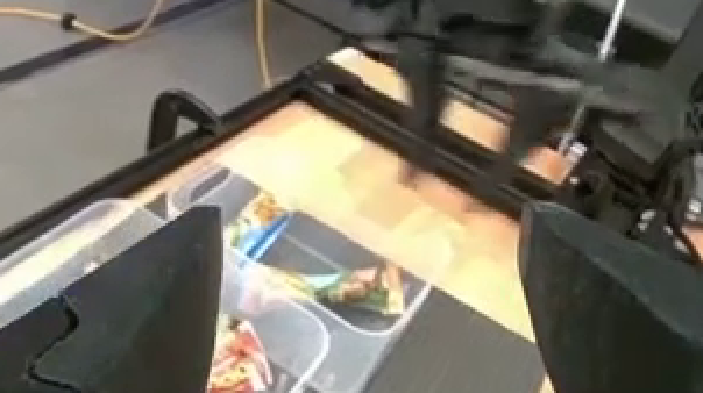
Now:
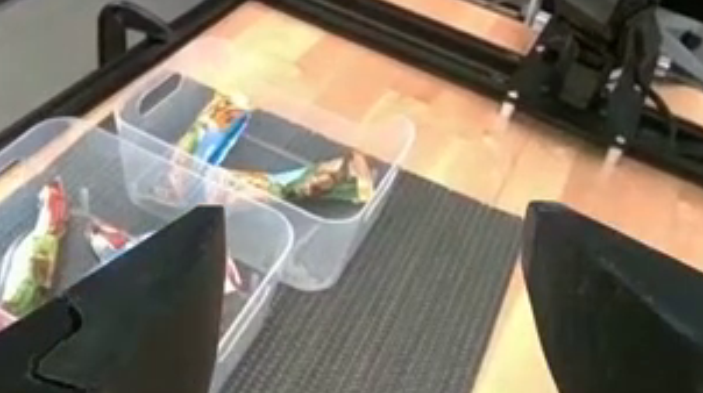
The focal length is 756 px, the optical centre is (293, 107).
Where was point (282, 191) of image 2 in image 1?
[316, 294]
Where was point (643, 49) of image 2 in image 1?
[681, 195]
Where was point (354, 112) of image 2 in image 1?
[391, 224]
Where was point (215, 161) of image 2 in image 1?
[253, 256]
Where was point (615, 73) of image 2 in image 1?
[648, 213]
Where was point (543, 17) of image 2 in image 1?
[578, 149]
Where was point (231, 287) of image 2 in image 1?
[261, 384]
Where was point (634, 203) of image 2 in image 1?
hidden
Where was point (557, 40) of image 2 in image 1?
[591, 174]
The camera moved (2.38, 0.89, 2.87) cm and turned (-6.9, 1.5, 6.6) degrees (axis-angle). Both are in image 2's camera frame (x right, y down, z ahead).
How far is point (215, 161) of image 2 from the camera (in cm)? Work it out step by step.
Match in image 1: (253, 256)
Lens distortion: small
Without the rotation = (253, 256) rotated by (6.9, -1.5, -6.6) degrees = (246, 168)
Shift in x = 246 − 215 = 31 px
Pixels from centre = 246 − 293 = -47 px
Depth = (focal length × move right − pixels from centre × move ahead) ÷ shift = (756 × 2.38 − (-47) × 2.87) ÷ 31 = (1799.28 − (-134.89)) ÷ 31 = 1934.17 ÷ 31 = 62.4 cm
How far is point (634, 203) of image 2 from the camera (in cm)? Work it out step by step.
Match in image 1: hidden, so can't triangulate
Depth ≈ 67.0 cm
